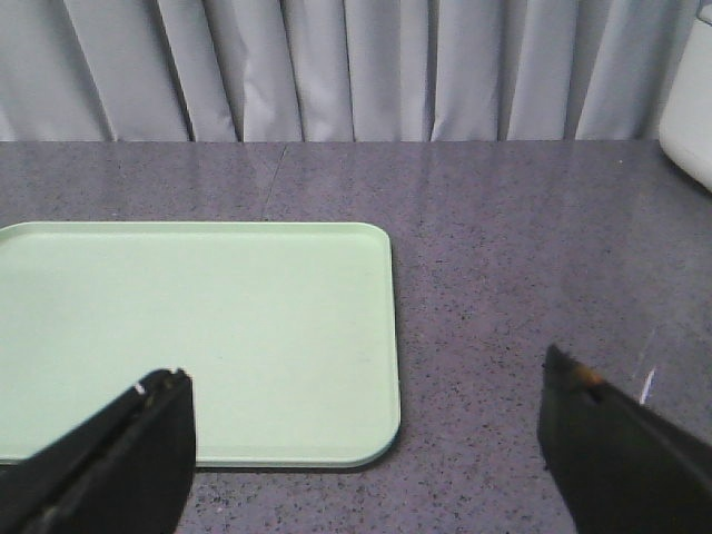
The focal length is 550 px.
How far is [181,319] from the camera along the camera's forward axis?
1.395 feet

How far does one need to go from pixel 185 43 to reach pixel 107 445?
685 millimetres

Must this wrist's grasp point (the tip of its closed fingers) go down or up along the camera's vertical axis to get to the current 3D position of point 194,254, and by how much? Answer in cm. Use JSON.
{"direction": "up", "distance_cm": 3.2}

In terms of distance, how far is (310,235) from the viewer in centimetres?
52.9

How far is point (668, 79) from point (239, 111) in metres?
0.55

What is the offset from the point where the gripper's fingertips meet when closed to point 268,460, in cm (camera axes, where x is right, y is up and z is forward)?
(-5.1, -8.6, 20.0)

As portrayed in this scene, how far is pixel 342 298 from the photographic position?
44.8 cm

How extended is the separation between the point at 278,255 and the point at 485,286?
0.611ft

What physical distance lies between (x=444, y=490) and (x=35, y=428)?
0.25 meters

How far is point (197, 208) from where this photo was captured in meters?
0.59

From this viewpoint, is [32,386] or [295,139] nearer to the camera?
[32,386]

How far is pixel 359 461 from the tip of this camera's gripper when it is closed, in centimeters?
22.0

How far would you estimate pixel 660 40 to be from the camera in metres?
0.65

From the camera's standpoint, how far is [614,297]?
449 millimetres

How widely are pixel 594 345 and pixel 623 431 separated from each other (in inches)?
13.74

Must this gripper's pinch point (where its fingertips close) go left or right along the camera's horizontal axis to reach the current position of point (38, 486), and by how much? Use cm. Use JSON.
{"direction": "left", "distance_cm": 4.4}

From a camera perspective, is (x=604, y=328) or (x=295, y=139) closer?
(x=604, y=328)

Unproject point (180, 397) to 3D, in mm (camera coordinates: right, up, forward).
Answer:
(-34, -28, 108)

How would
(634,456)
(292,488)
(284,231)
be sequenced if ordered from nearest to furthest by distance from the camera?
(634,456)
(292,488)
(284,231)

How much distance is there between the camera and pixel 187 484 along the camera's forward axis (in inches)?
4.42

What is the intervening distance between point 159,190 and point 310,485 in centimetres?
42.2

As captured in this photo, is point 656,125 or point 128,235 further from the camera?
point 656,125

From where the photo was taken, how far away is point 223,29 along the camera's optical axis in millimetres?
689

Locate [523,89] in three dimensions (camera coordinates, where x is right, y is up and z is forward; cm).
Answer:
(21.9, 21.1, 70.6)

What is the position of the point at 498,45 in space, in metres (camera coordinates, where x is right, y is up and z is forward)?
(0.181, 0.258, 0.681)

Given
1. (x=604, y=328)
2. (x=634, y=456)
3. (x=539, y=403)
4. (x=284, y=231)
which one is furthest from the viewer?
(x=284, y=231)

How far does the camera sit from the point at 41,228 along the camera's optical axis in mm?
540
